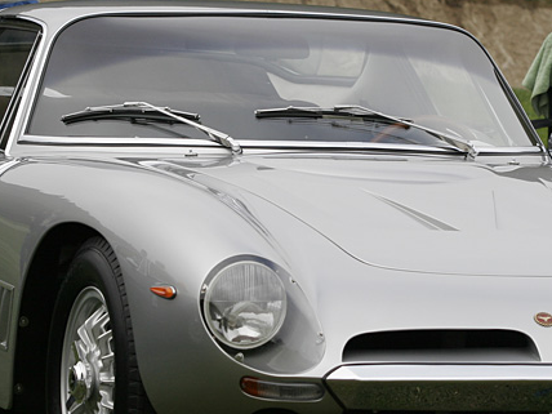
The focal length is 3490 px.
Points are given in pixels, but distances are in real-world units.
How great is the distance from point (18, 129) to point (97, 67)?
49 cm

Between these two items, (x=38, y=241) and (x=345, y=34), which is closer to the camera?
(x=38, y=241)

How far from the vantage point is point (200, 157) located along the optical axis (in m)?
10.8

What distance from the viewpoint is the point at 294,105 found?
11538mm

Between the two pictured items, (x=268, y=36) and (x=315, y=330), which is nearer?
(x=315, y=330)

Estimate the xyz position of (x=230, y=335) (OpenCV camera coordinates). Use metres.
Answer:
(-0.11, 0.32, 8.75)

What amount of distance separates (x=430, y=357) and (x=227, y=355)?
52cm

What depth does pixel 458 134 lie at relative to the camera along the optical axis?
1183 cm

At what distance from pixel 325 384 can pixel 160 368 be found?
1.64ft

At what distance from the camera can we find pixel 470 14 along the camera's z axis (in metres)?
52.8

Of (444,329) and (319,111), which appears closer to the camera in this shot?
(444,329)

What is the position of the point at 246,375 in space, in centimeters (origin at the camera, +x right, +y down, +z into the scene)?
(-7, 42, 871)

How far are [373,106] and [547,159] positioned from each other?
641 mm

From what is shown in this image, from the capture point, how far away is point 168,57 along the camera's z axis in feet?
38.3

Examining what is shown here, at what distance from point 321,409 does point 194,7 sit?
12.4 ft

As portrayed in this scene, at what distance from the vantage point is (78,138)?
36.3 ft

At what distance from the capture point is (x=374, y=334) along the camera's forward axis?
28.8ft

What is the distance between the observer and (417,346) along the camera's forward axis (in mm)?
8873

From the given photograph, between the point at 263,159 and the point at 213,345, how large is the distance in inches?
80.7

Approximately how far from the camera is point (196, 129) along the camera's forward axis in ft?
36.4

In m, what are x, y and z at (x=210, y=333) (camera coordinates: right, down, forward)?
(-0.16, 0.32, 8.74)
